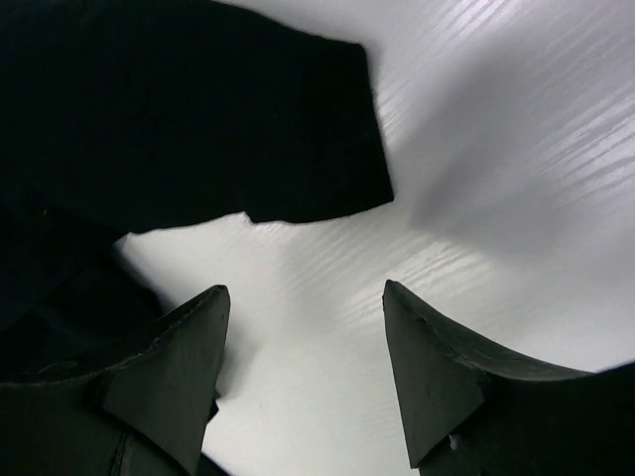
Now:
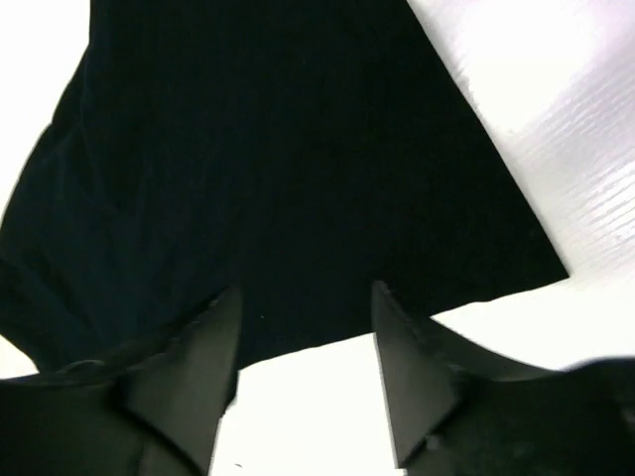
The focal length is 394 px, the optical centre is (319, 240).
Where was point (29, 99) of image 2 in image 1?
out of view
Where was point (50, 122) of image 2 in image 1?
out of view
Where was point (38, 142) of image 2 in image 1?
out of view
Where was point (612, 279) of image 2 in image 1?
out of view
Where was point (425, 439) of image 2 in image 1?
on the gripper
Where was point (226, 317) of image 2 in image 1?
on the gripper
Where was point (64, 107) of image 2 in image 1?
out of view
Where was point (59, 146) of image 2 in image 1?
out of view
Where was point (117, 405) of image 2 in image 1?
on the gripper
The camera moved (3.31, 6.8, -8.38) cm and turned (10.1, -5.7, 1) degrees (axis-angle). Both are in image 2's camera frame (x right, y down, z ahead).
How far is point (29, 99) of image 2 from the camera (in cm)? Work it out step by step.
Same point in image 1: out of view, so can't triangulate
Depth by eye ≈ 39.2 cm
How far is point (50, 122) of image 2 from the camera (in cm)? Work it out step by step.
Same point in image 1: out of view, so can't triangulate
Depth by eye ≈ 38.2 cm
